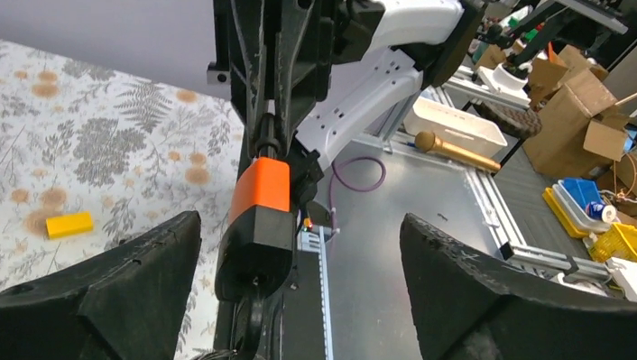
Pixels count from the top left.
The direct distance between the surface at <349, 265> and the surface at <550, 162> works out to 290.7 centimetres.
Depth comparison of the surface at <318, 60> and the surface at <587, 113>: the farther is the surface at <587, 113>.
The 3D distance between the surface at <380, 85> and the surface at <61, 318> comes to 51.5 centimetres.
